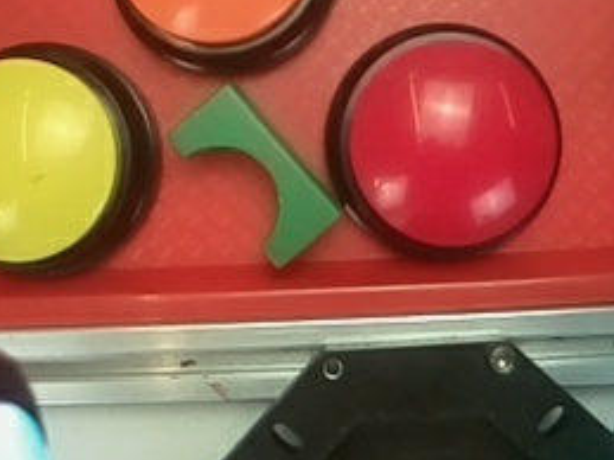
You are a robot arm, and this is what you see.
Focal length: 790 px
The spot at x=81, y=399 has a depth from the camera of 31.7 centimeters.
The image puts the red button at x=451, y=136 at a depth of 26.6 centimeters.
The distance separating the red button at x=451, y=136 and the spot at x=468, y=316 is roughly 7.0 centimeters.
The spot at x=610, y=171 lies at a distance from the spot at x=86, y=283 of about 20.5 centimeters.
